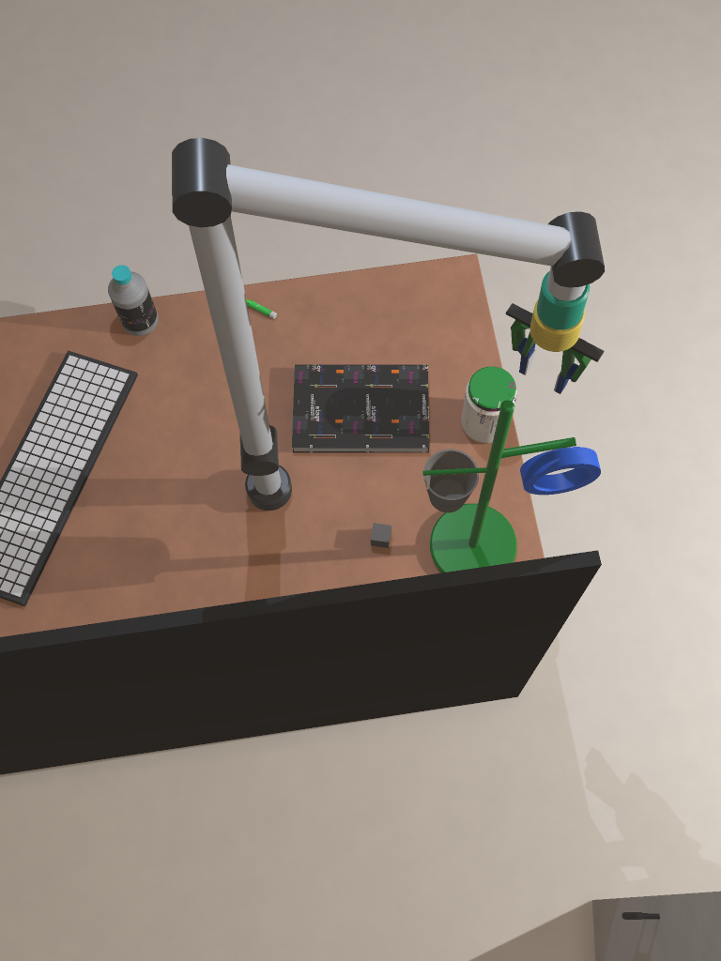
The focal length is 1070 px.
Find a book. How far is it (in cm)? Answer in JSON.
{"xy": [360, 408], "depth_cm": 177.9}
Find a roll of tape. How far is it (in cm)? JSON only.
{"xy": [559, 462], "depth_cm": 136.7}
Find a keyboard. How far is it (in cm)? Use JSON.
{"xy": [54, 465], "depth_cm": 175.3}
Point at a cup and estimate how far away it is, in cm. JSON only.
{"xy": [452, 481], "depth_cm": 153.1}
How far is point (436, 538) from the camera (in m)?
1.697
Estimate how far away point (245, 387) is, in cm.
136.1
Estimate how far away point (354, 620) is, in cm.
146.7
